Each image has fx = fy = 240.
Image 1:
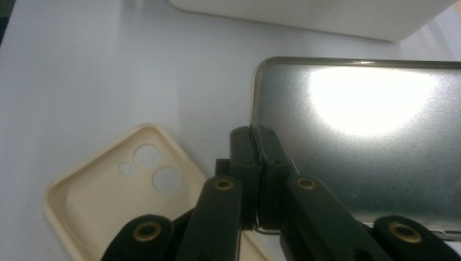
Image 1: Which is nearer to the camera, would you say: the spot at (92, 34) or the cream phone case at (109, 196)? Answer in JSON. {"answer": "cream phone case at (109, 196)"}
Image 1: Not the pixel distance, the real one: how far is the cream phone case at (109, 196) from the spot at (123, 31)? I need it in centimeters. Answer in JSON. {"answer_cm": 13.5}
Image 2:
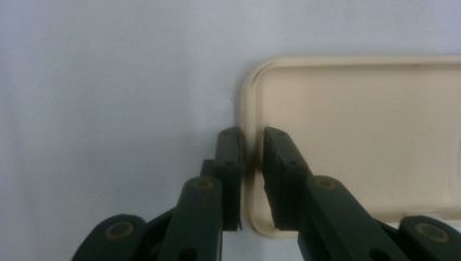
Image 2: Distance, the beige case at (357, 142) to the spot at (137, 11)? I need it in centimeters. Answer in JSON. {"answer_cm": 11.7}
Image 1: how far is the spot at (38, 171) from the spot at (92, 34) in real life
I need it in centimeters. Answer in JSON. {"answer_cm": 11.3}
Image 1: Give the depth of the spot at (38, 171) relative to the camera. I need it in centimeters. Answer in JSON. {"answer_cm": 14.6}
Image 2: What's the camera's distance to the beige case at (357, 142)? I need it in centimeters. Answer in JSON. {"answer_cm": 11.7}
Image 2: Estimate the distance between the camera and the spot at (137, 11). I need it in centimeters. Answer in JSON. {"answer_cm": 9.6}
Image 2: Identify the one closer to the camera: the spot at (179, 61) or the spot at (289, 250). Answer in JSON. {"answer": "spot at (179, 61)"}
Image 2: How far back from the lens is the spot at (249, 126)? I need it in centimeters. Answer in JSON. {"answer_cm": 10.3}
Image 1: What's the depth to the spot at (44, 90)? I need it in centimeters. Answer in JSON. {"answer_cm": 16.5}
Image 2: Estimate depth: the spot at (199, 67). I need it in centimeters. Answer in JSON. {"answer_cm": 10.3}
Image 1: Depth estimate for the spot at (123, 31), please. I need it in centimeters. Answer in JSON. {"answer_cm": 19.7}
